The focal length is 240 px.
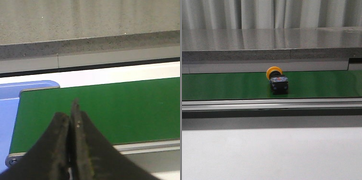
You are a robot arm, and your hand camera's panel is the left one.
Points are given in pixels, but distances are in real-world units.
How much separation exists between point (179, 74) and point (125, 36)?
16.2cm

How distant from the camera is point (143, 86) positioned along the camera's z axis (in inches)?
17.90

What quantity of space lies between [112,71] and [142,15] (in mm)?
210

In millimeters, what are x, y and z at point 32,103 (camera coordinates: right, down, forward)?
(-102, 24, 417)

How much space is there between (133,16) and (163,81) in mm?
302

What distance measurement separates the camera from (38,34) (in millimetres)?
607

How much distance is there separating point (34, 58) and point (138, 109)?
0.320 metres

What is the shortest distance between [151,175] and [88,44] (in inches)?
21.43

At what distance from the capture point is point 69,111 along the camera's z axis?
39.8cm

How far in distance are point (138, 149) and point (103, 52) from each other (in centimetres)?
31.7

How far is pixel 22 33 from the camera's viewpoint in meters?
0.612

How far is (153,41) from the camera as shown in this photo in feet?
2.000

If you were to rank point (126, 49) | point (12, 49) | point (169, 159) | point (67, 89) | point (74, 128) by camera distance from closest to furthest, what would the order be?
point (74, 128) < point (169, 159) < point (67, 89) < point (12, 49) < point (126, 49)

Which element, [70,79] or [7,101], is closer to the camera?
[7,101]

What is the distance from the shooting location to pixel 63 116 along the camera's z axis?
4.15 inches

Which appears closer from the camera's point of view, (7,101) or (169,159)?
(169,159)

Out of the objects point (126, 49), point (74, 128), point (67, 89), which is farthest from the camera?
point (126, 49)

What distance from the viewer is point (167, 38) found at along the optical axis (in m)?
0.608

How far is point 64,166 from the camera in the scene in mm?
73

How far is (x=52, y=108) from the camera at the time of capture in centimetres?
40.7

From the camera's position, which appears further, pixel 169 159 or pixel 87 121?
pixel 169 159

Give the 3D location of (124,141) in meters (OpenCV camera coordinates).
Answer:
(0.048, 0.072, 0.348)

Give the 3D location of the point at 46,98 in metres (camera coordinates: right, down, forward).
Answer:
(-0.079, 0.016, 0.428)
